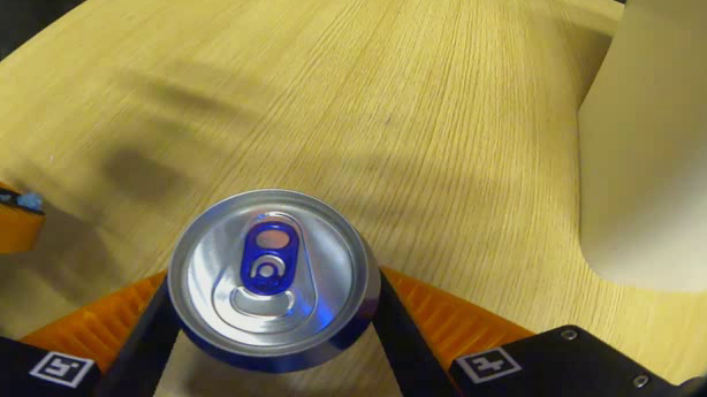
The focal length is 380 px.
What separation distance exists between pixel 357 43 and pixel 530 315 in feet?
0.882

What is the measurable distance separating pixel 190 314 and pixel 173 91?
21.9 cm

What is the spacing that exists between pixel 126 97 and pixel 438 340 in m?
0.288

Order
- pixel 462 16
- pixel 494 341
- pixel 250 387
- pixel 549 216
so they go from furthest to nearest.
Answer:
pixel 462 16 → pixel 549 216 → pixel 250 387 → pixel 494 341

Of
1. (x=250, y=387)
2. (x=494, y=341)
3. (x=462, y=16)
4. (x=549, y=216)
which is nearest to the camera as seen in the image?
(x=494, y=341)

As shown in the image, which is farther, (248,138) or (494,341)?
(248,138)

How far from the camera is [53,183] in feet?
0.645

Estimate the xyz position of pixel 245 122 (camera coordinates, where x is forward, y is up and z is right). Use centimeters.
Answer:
(23.8, 5.8, -7.3)

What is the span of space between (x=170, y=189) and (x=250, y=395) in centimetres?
14.5

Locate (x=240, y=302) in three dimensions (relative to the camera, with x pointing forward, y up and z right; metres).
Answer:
(0.112, -0.039, -0.034)

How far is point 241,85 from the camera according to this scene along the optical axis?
257 mm

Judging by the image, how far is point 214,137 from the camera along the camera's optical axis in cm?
23.0

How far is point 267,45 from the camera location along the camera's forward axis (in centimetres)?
28.5

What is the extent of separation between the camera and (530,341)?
0.290 feet

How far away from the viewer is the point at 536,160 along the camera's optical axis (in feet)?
0.762

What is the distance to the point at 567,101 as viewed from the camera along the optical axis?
264mm

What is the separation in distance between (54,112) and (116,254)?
0.176m

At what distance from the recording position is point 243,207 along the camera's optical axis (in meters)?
0.125

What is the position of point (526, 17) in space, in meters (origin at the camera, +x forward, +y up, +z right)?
(0.332, 0.206, 0.207)

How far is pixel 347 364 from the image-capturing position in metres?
0.163

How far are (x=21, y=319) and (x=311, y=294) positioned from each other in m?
0.187

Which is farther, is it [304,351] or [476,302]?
[476,302]

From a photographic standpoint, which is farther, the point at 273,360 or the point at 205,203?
the point at 205,203
